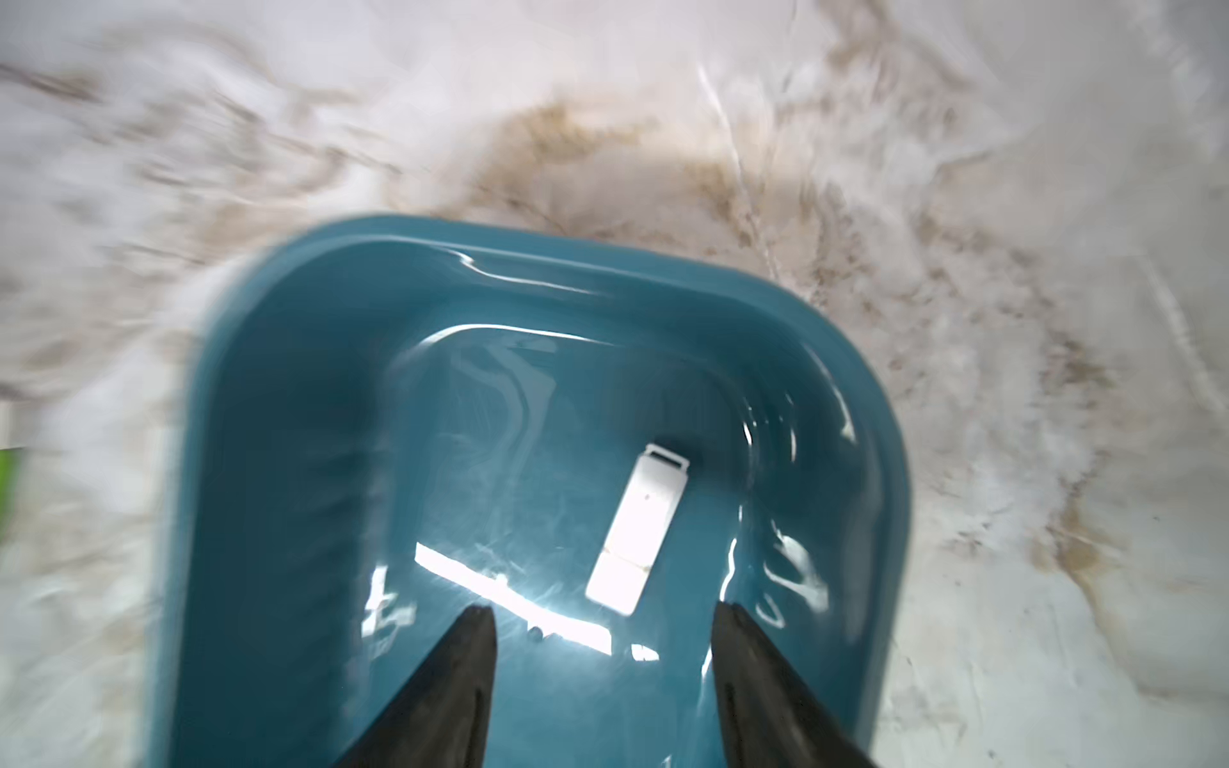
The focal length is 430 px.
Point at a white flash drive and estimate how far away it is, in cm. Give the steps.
Position in the image: (659, 475)
Edge pixels: (607, 606), (670, 451)
Size in pixels = √((670 − 607)² + (606 − 451)²) = 167 px
Real size ≈ 5.5 cm
Distance = focal length × real size / size in pixels = 430 × 5.5 / 167 = 14.2 cm
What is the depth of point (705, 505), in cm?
15.3
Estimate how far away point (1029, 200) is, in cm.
14.6
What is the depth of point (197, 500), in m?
0.100
